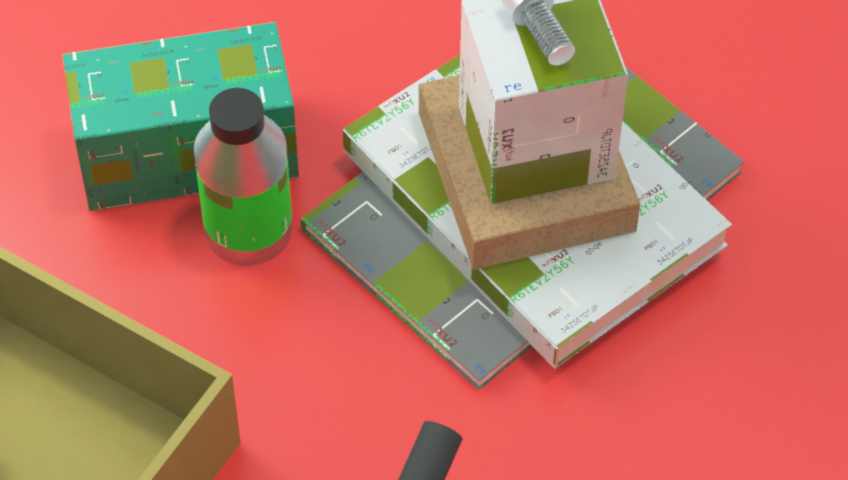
The bottle at pixel column 243, row 180 lies at roughly 1.30 metres from the camera.
The box at pixel column 540, row 101 lies at roughly 1.25 metres from the camera.
The spot at column 148, row 411 lies at roughly 1.31 metres from the camera.
The bolt at pixel column 542, row 27 lies at roughly 1.24 metres from the camera.
The spot at column 439, row 450 lies at roughly 1.17 metres from the camera.
The spot at column 711, row 237 lies at roughly 1.34 metres from the camera.
The direct distance between the bottle at pixel column 243, row 180 and the spot at column 629, row 281 works out to 0.22 metres.
Between the spot at column 711, row 237 and the spot at column 802, row 449, the distance is 0.13 metres.
